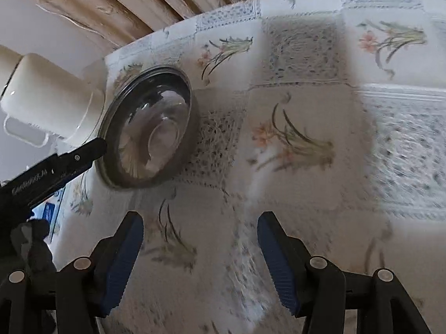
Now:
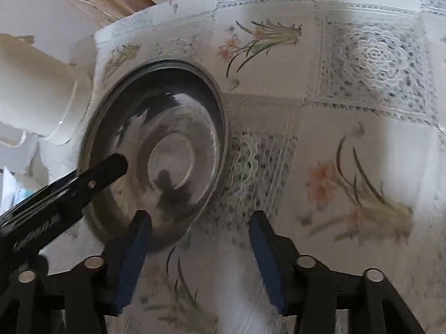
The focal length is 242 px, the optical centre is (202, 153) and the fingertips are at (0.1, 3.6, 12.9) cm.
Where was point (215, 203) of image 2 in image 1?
[192, 161]
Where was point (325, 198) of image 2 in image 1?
[265, 144]
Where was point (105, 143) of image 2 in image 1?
[115, 129]
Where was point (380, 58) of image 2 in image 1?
[305, 49]
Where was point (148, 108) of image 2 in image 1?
[146, 105]
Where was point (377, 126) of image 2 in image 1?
[300, 93]
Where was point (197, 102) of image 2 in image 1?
[180, 95]
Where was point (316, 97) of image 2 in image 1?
[258, 82]
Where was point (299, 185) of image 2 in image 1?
[247, 139]
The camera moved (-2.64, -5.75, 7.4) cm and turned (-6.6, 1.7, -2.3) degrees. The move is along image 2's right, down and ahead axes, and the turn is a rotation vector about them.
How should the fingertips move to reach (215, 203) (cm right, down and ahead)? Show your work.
Match in image 1: (192, 161)
Lens distortion: small
Corrected for the turn = (192, 161) rotated by (6.6, -1.7, 2.3) degrees = (185, 133)
Shift in y = 133 - 203 = -70 px
Pixels from centre = 133 - 153 = -20 px
Depth = (focal length · move down - pixels from centre · move ahead) / shift = (242 · (-5.75) - (-20) · 7.4) / (-70) = (-1391.5 - (-148)) / (-70) = -1243.5 / (-70) = 17.8 cm
Right of the camera = (x - centre x) · depth / focal length = (215 - 202) · 17.8 / 242 = 1.0 cm
Down from the camera = (y - centre y) · depth / focal length = (203 - 153) · 17.8 / 242 = 3.7 cm
Offset = (right, down, depth) - fingertips = (1.0, 3.7, 17.8) - (0.1, 3.6, 12.9) = (0.9, 0.1, 4.9) cm
Between the fingers? no
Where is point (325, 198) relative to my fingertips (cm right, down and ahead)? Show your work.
Match in image 1: (265, 144)
Lens distortion: noticeable, but triangulation still works here
Corrected for the turn = (265, 144) rotated by (6.6, -1.7, 2.3) degrees = (259, 118)
Shift in y = 118 - 198 = -80 px
Pixels from centre = 118 - 153 = -35 px
Depth = (focal length · move down - pixels from centre · move ahead) / shift = (242 · (-5.75) - (-35) · 7.4) / (-80) = (-1391.5 - (-259)) / (-80) = -1132.5 / (-80) = 14.2 cm
Right of the camera ≈ 8.1 cm
Down from the camera ≈ 2.9 cm
Offset = (right, down, depth) - fingertips = (8.1, 2.9, 14.2) - (0.1, 3.6, 12.9) = (8.0, -0.7, 1.3) cm
Between the fingers? no
